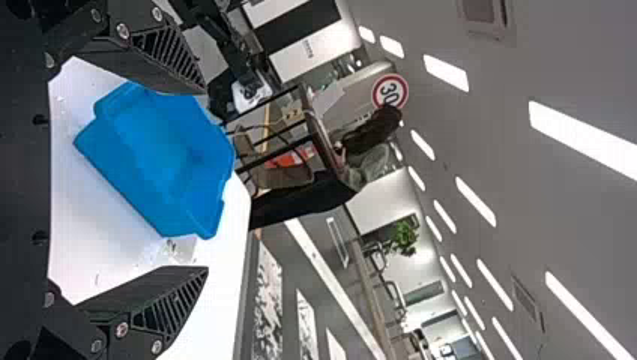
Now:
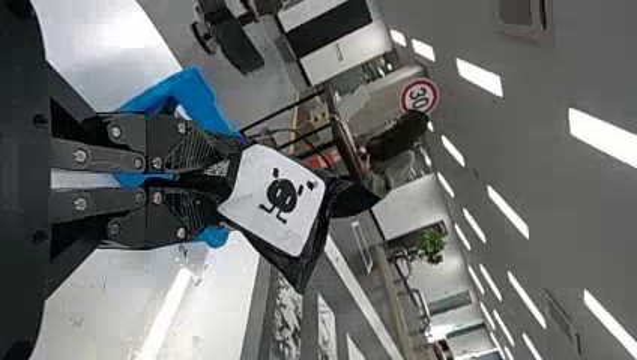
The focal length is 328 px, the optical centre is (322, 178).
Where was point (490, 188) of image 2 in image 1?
[459, 179]
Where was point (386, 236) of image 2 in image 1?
[361, 230]
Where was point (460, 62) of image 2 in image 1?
[427, 58]
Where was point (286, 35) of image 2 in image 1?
[254, 31]
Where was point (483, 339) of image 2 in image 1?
[455, 326]
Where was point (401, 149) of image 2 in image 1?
[376, 142]
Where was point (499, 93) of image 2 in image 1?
[465, 88]
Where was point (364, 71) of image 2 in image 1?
[334, 67]
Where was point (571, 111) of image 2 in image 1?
[531, 104]
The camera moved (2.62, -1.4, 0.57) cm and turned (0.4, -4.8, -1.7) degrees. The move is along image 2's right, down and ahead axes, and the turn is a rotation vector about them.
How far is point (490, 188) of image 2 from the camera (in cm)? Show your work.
Match in image 1: (459, 179)
Lens distortion: small
With the camera's turn undone = (459, 179) rotated by (-0.4, 4.8, 1.7) degrees = (492, 186)
Disparity in x = 492 - 490 = 2 px, too small to triangulate
Depth by eye ≈ 502.6 cm
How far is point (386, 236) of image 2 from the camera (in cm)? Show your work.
Match in image 1: (361, 230)
Lens distortion: small
With the camera's turn undone = (361, 230) rotated by (-0.4, 4.8, 1.7) degrees = (388, 235)
Disparity in x = 388 - 386 = 2 px, too small to triangulate
Depth by eye ≈ 773.3 cm
